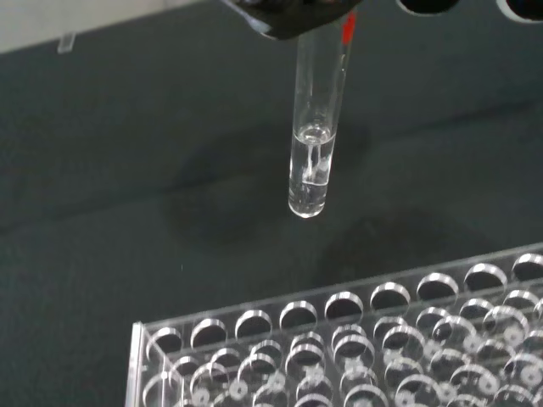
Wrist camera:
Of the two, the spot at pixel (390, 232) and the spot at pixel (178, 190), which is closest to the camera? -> The spot at pixel (390, 232).
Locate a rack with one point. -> (355, 347)
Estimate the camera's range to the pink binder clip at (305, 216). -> Not found.
